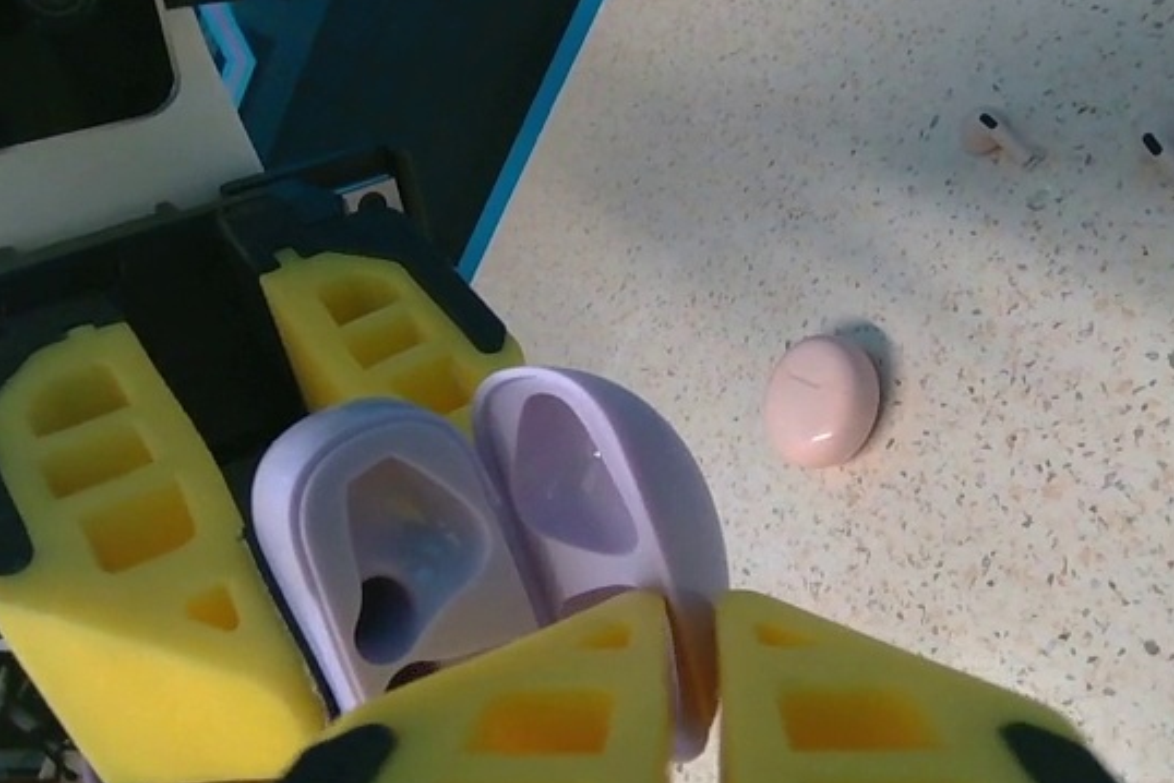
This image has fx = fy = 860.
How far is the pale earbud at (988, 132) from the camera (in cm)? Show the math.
Physical size ≈ 2.4 cm
Endpoints: (961, 125), (1030, 144)
Apparent size = √((1030 - 961)² + (144 - 125)²) = 72 px
Depth = focal length · physical size / apparent size = 860 · 2.4 / 72 = 28.7 cm
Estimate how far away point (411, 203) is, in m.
0.175
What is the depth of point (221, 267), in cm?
14.3
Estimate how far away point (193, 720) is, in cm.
9.1
